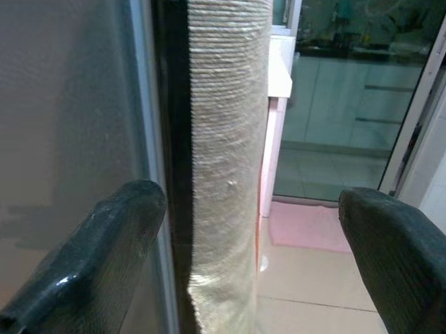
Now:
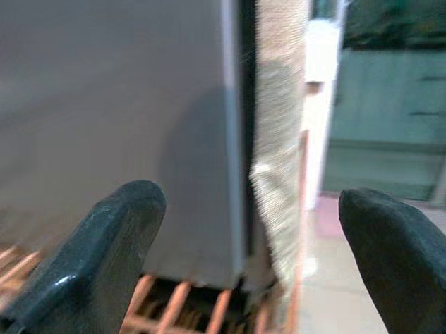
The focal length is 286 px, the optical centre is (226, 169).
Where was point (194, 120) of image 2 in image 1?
hidden
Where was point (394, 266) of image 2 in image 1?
on the gripper
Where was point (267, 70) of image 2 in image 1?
moved
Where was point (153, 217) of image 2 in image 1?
on the gripper
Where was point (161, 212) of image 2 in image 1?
on the gripper
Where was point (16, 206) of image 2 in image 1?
out of view
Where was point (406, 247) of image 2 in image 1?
on the gripper
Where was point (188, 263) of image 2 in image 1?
out of view
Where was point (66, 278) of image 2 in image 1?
on the gripper
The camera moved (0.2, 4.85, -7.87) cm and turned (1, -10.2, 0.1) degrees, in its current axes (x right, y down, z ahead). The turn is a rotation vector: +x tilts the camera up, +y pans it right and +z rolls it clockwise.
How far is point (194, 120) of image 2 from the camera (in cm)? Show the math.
Same point in image 1: hidden, so can't triangulate
Estimated depth ≈ 20.3 cm
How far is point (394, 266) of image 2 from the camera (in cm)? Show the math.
Same point in image 1: it moves with the camera, so can't triangulate
Estimated depth ≈ 7.0 cm
